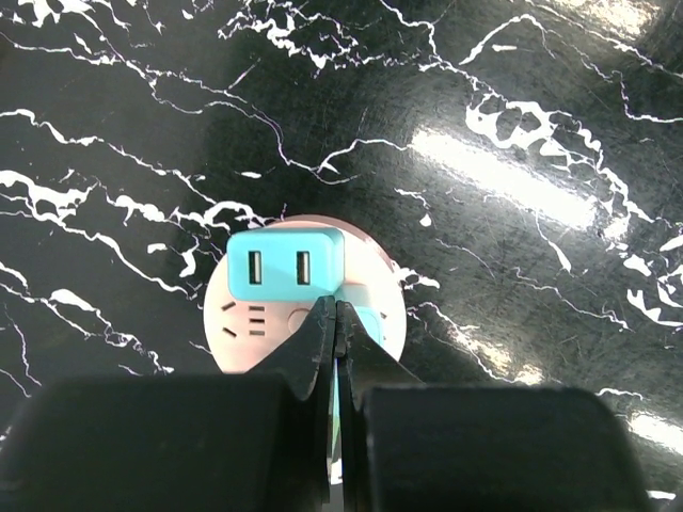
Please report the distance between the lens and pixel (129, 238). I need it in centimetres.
23.4 cm
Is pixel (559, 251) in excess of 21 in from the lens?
no
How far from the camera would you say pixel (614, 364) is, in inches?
8.8 in
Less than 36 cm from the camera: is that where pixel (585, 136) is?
yes
